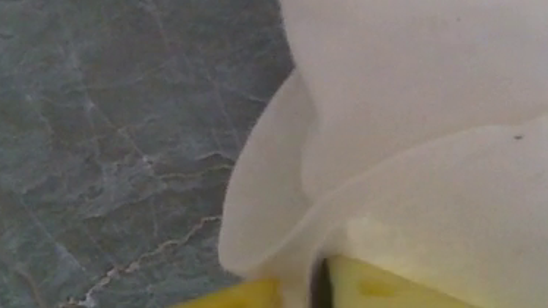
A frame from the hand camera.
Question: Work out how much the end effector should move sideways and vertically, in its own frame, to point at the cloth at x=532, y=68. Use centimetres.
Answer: Right by 4.2 cm and up by 2.8 cm

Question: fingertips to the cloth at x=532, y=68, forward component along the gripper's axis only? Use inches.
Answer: 1.0 in

